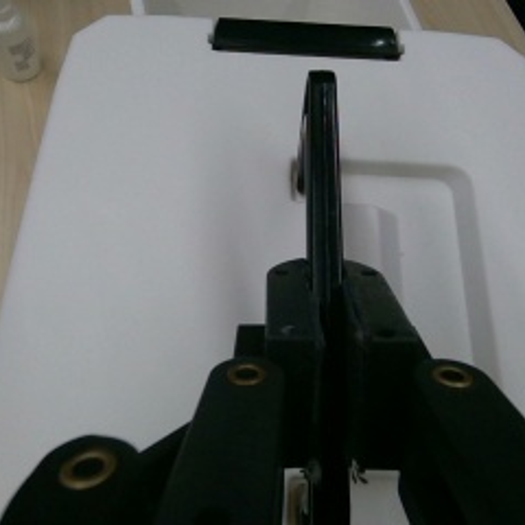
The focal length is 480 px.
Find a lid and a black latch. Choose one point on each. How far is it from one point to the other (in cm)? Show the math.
Lid: pixel (160, 219), depth ≈ 15.2 cm
Black latch: pixel (307, 38), depth ≈ 17.3 cm
Gap in the image plane ≈ 8.4 cm
Depth gap = 17.3 - 15.2 = 2.1 cm
Distance = sqrt(gap in the image plane^2 + depth gap^2) = sqrt(8.4^2 + 2.1^2) = 8.7 cm
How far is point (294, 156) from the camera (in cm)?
16.1
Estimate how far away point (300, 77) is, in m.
0.173
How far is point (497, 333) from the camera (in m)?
0.129
